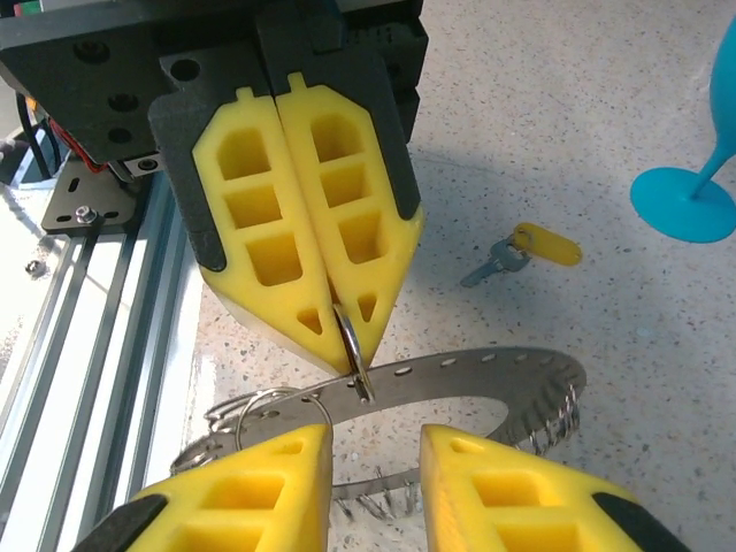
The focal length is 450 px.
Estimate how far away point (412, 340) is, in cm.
28.0
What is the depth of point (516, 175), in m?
0.36
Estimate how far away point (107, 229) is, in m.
0.33
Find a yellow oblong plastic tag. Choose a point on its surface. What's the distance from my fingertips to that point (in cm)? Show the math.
Where the fingertips would meet: at (376, 447), depth ≈ 9.3 cm
Yellow oblong plastic tag: at (533, 238), depth ≈ 31.6 cm
Ahead = object depth - fingertip depth = 31.6 - 9.3 = 22.3 cm
Right of the fingertips ≈ 11.3 cm
Down from the fingertips ≈ -6.4 cm
Distance = √(ahead² + right² + down²) = √(22.3² + 11.3² + (-6.4)²) = 25.8 cm
